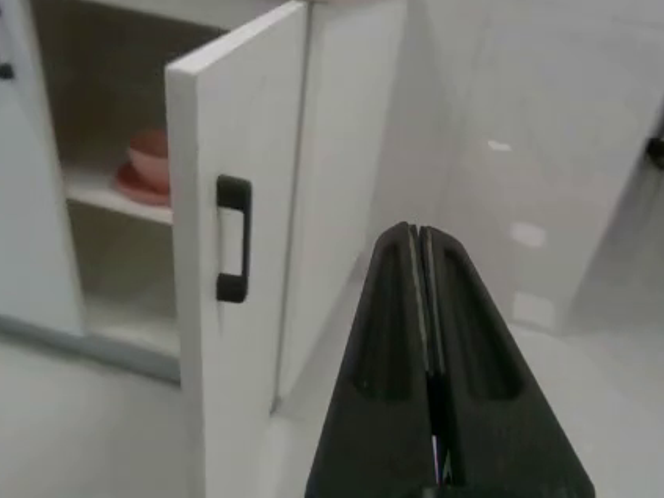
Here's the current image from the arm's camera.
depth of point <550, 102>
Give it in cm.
I'd estimate 102.4 cm.
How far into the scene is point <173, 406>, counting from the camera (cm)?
That's 103.4 cm.
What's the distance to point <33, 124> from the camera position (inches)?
Looks like 30.7 in.
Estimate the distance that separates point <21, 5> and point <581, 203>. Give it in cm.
~105.2 cm
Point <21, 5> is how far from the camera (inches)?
Depth: 27.6 in.
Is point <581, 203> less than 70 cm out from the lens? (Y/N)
N
